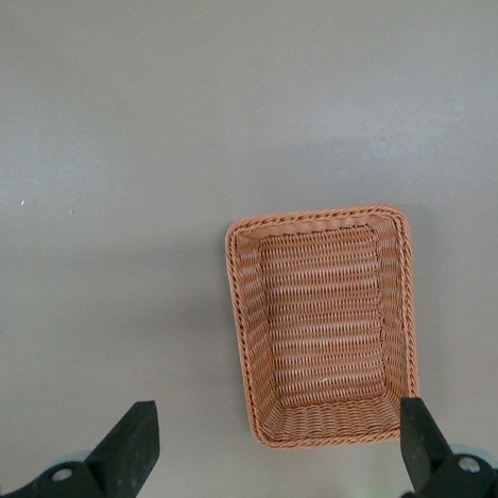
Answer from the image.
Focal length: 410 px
The remaining forward travel before the fingers are even with the basket @ <322, 280> is 44.4 cm.
The lateral offset of the basket @ <322, 280> from the gripper fingertips is 3.7 cm to the right.
